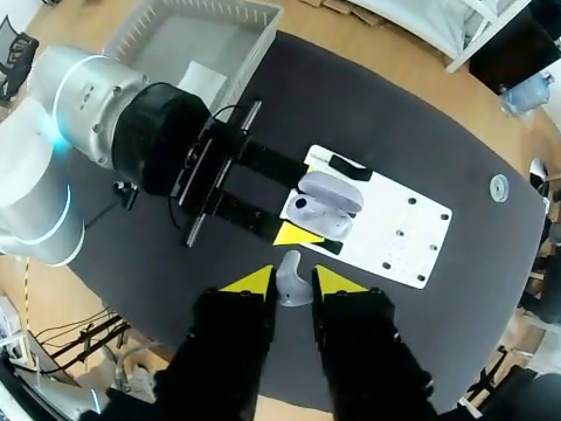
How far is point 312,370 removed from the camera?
0.404 metres

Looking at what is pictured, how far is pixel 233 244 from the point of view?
40.5 centimetres

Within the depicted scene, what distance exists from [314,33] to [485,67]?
116.0 centimetres

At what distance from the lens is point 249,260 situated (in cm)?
40.4

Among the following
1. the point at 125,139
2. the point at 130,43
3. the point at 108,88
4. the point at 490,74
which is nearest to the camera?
the point at 125,139

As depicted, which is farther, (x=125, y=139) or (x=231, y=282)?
(x=231, y=282)

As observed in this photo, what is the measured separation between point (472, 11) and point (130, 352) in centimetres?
257.7

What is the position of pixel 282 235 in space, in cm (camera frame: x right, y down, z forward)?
(0.1, 1.9, 18.7)

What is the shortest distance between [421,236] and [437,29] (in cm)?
142.9

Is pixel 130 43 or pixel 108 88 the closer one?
pixel 108 88

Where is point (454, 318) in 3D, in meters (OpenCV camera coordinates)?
(0.358, 0.247, 0.395)

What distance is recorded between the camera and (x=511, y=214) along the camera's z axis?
390 mm

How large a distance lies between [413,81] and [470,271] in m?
1.192

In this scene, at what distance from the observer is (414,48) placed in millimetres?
1120

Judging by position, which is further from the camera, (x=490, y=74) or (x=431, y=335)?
(x=490, y=74)

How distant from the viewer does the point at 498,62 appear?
2.820ft

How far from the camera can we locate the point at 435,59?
1.115 meters

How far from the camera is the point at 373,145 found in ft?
1.309

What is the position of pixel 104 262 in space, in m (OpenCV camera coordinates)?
(-0.365, 0.119, 0.410)

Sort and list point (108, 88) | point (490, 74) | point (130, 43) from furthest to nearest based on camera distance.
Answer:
point (490, 74) → point (130, 43) → point (108, 88)

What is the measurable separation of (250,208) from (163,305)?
1.155 feet

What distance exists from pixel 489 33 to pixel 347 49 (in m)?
0.836

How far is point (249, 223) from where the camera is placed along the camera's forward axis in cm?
18.8
